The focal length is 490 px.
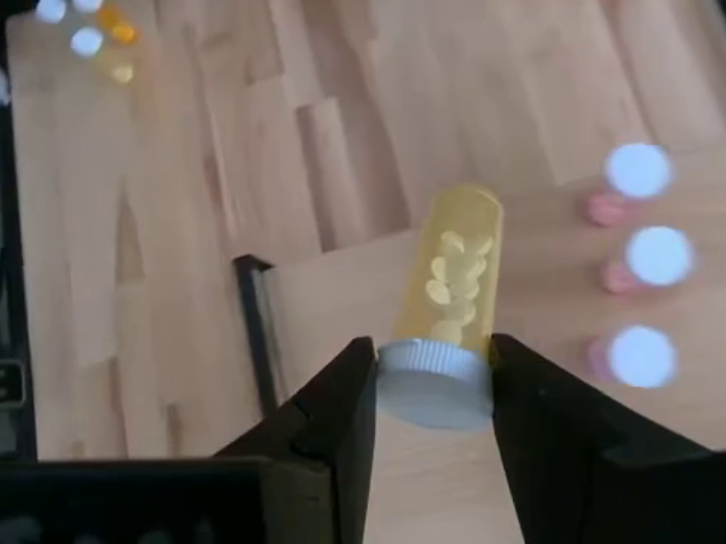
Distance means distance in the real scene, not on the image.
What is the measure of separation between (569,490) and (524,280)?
22.3 cm

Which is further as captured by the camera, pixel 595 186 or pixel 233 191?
pixel 233 191

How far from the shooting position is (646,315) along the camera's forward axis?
0.260 metres

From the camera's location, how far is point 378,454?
0.278 meters

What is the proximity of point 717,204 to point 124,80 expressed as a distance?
562 millimetres

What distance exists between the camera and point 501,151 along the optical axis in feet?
1.452

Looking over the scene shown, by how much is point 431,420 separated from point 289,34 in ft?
1.645

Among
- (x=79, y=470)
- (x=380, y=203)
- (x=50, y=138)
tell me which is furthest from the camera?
(x=50, y=138)

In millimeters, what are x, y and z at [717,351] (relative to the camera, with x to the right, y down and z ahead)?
(191, 43, 251)

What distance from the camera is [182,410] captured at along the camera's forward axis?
46.4cm

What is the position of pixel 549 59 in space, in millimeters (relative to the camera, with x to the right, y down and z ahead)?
(175, -199, 448)

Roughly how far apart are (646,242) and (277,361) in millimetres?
205

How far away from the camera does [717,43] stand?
0.418m

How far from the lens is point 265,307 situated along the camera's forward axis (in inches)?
11.64

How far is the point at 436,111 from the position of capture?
0.462 meters

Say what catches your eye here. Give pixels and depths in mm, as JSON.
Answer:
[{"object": "yellow bottle", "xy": [454, 284], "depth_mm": 102}]

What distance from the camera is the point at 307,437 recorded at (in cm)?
6.2

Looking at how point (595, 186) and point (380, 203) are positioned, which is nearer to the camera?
point (595, 186)
